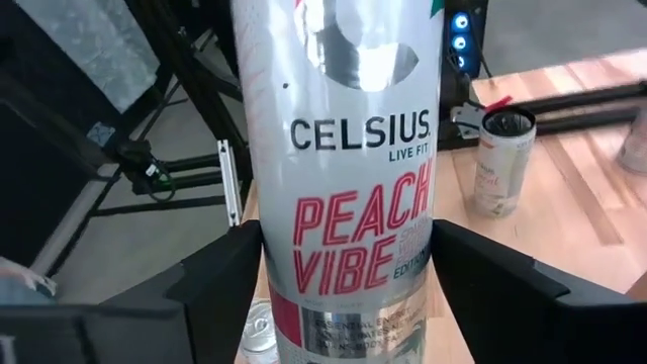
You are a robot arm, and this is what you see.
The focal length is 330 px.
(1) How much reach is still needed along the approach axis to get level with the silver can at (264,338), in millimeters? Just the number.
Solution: 143
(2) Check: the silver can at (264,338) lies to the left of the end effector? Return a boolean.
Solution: true
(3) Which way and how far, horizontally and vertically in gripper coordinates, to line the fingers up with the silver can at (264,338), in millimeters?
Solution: left: 66, down: 194
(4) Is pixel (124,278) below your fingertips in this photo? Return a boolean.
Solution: true
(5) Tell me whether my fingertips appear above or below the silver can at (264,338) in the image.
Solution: above
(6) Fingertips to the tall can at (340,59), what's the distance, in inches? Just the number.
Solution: 2.3
